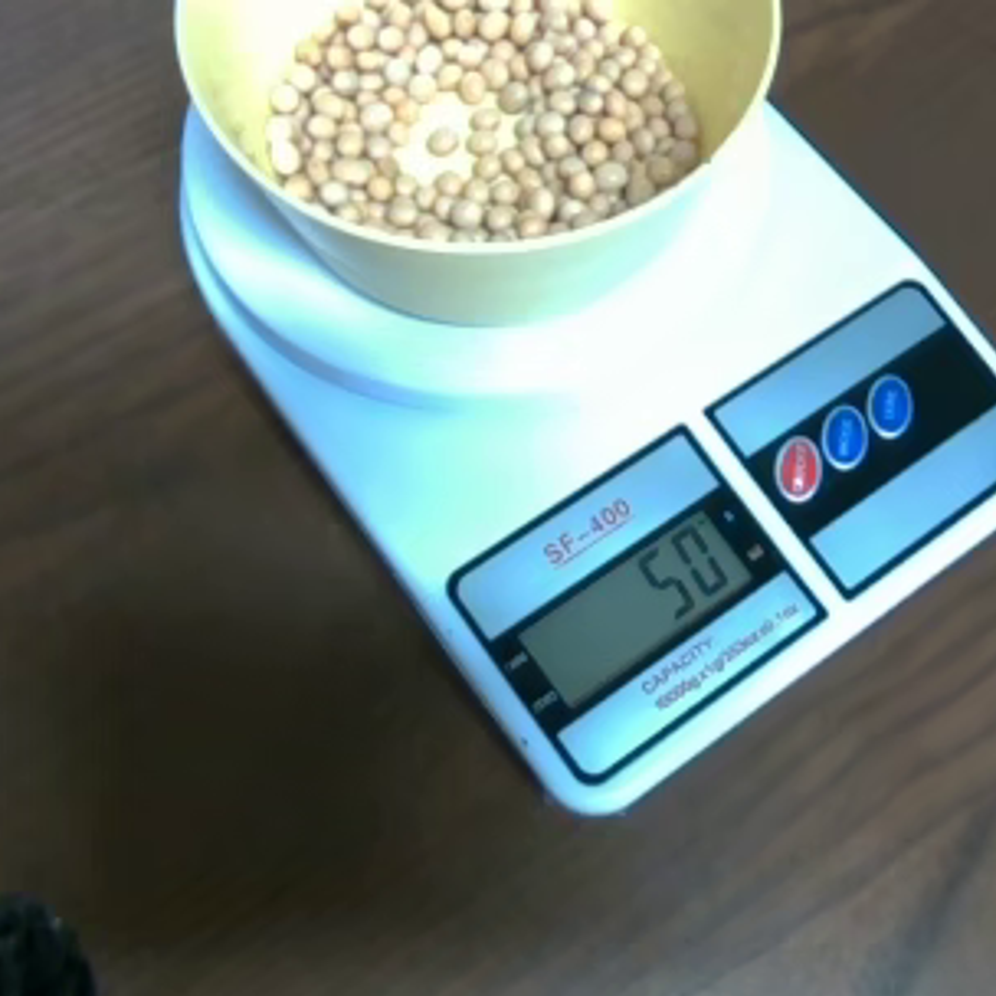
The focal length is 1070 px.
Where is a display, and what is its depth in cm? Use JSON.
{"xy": [679, 578], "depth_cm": 23.9}
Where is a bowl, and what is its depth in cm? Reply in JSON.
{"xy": [483, 283], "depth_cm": 21.4}
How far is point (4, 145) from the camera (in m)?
0.293
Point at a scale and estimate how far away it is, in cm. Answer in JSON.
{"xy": [670, 476], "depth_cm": 24.5}
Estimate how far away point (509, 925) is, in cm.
22.9
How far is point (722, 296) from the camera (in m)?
0.259
